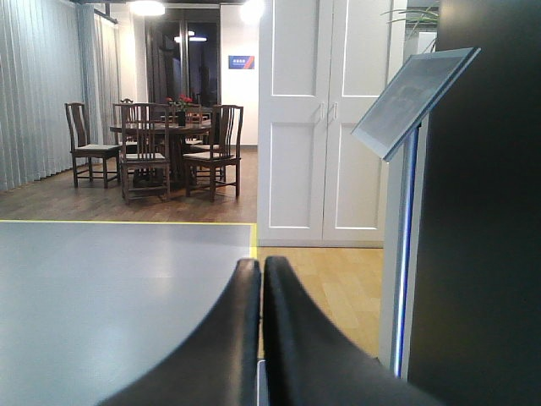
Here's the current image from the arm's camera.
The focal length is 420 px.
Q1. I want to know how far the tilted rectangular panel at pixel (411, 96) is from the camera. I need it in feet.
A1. 2.3ft

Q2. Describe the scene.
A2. This is an indoor space with a smooth grey surface on the left, tall white double doors in the middle and a tilted panel on a stand at the right. In the background, dark wooden chairs surround a table on a wood-look floor. Pale vertical blinds or curtains hang along the left side, and dark gripper jaws show at the bottom.

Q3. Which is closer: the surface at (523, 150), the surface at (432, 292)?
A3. the surface at (523, 150)

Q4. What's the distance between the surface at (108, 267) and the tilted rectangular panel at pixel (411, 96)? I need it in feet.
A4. 7.7ft

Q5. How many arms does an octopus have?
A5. An octopus has eight arms.

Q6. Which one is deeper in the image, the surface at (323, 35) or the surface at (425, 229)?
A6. the surface at (323, 35)

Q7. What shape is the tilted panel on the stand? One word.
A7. Rectangular

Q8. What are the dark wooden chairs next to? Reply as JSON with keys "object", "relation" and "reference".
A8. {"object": "dark wooden chairs", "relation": "next to", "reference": "table"}

